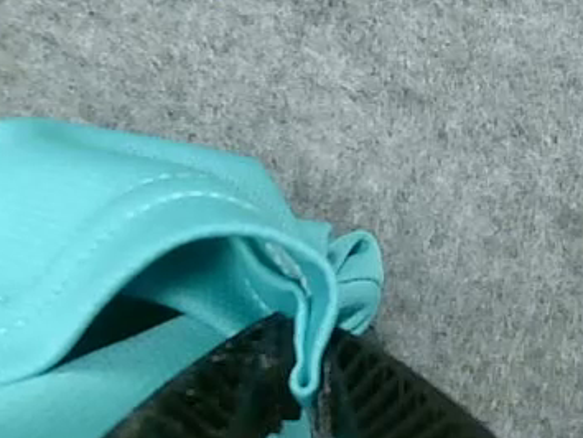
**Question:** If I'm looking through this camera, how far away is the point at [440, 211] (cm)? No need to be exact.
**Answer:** approx. 19 cm

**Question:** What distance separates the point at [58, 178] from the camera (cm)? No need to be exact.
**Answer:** approx. 14 cm

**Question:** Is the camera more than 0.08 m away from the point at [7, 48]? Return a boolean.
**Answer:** true

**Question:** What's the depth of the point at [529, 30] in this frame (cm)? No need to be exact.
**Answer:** approx. 21 cm

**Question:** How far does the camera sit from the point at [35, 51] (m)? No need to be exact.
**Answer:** approx. 0.18 m

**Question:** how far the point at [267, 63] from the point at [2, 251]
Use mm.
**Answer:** approx. 81 mm

